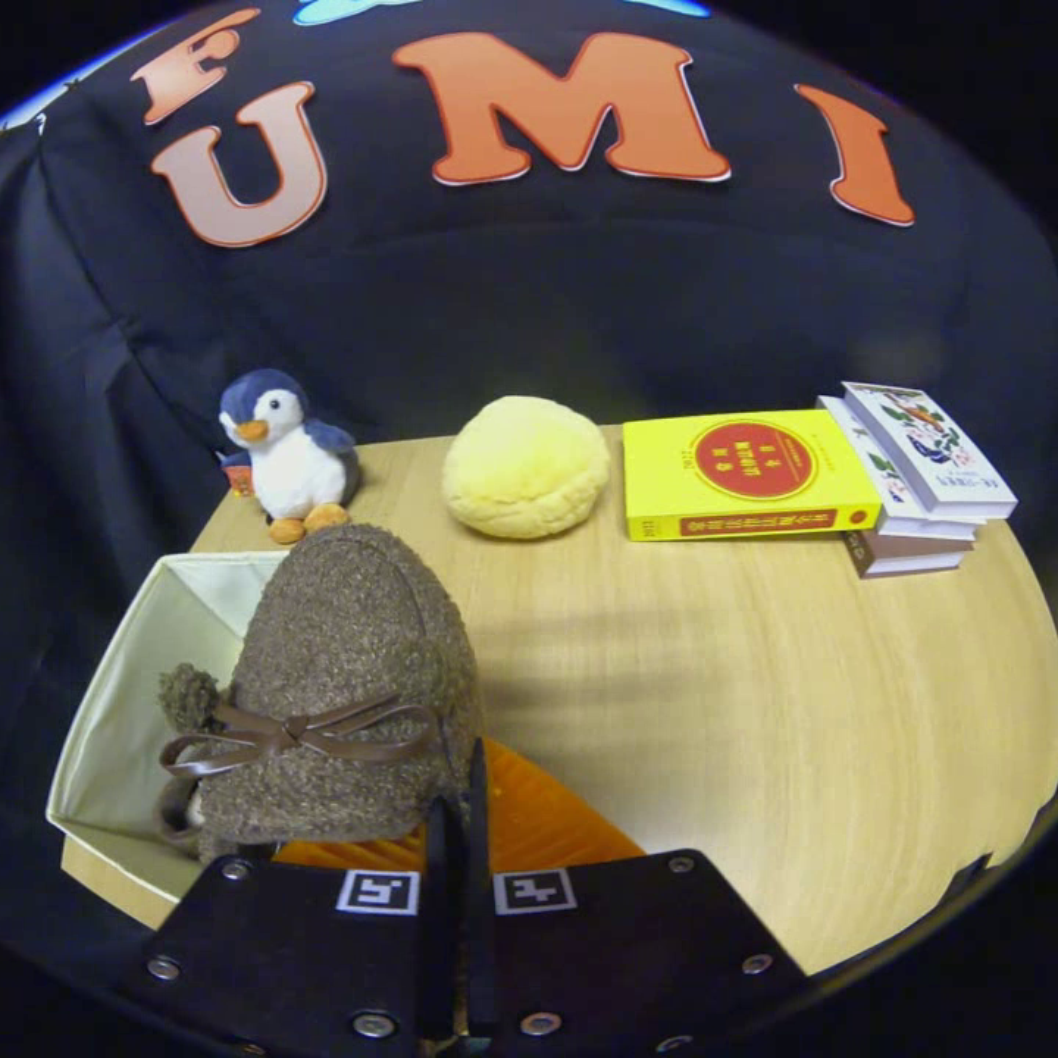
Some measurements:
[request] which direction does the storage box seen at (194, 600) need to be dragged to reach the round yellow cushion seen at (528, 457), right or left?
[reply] right
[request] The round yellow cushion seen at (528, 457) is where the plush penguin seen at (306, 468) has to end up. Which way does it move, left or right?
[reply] right
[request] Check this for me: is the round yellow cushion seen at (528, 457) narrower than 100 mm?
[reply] no
